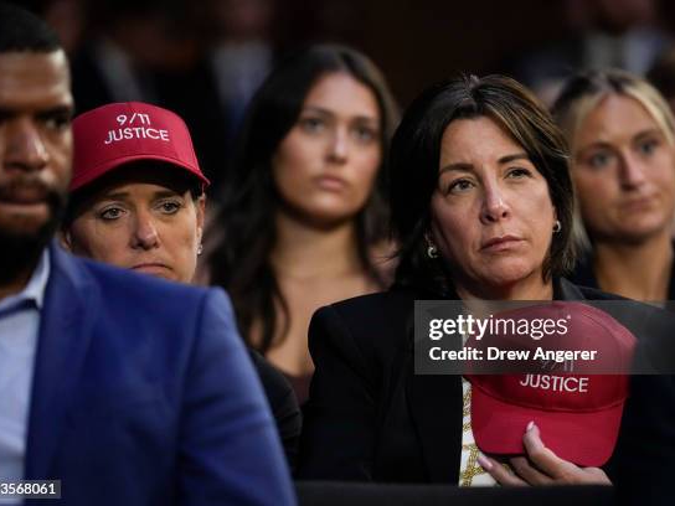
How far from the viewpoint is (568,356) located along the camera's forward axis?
20.6 feet

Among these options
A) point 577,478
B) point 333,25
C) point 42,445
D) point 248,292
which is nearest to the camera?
point 42,445

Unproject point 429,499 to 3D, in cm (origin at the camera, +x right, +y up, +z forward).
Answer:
(16, -44, 503)

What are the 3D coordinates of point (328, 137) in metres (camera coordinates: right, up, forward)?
(-0.03, 0.37, 9.02)

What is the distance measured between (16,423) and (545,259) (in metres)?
2.49

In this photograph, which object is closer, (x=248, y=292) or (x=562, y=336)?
(x=562, y=336)

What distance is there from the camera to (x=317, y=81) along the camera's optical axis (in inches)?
360

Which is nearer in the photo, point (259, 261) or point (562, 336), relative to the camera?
point (562, 336)

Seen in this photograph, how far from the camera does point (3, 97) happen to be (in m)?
4.50

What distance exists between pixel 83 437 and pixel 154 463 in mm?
129

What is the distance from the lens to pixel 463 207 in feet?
21.8

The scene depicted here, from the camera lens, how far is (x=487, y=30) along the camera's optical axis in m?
15.4

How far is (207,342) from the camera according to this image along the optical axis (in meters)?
4.59

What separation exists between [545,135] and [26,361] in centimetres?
241

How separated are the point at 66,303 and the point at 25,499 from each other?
15.4 inches

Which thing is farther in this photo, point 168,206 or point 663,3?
point 663,3

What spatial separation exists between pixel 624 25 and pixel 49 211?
8580 mm

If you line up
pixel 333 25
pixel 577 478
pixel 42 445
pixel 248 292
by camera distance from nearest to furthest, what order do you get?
pixel 42 445, pixel 577 478, pixel 248 292, pixel 333 25

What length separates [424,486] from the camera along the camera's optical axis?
5.07 metres

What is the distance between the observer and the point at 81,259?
4.88 metres

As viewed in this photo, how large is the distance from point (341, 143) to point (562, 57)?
13.6 feet

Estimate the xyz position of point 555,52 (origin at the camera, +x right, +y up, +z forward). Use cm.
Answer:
(100, 92, 1306)

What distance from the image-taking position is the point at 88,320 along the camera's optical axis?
457 centimetres
